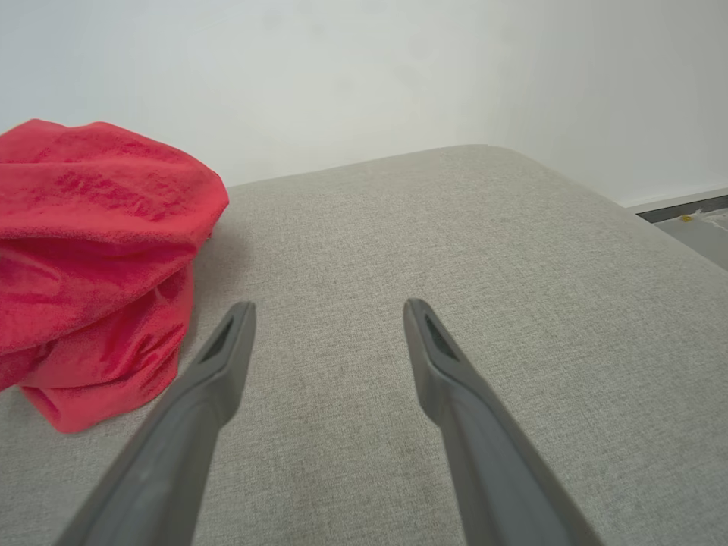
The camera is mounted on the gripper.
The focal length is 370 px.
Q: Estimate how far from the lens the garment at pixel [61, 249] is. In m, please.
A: 0.176m
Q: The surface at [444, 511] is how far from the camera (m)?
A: 0.154m
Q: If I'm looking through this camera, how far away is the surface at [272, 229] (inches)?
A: 13.4in
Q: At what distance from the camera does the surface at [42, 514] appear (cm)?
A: 15.9cm
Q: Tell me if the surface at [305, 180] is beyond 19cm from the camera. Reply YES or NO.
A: YES
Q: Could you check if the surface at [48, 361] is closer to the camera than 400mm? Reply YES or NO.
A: YES
